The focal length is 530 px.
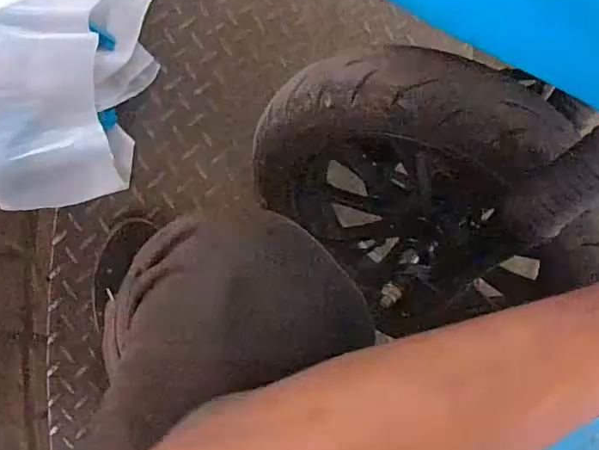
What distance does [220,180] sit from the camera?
2.325 feet

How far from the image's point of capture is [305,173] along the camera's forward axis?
0.570 meters

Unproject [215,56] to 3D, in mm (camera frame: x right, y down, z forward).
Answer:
(-121, -228, 692)

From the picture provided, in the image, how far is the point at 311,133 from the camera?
507 millimetres

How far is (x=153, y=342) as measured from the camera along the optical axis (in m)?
0.241

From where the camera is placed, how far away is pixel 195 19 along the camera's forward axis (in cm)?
67.2

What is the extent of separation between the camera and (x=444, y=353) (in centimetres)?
18.9

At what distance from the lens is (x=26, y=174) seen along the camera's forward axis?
520 mm

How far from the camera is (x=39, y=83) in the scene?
0.456 metres

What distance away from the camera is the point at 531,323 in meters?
0.198
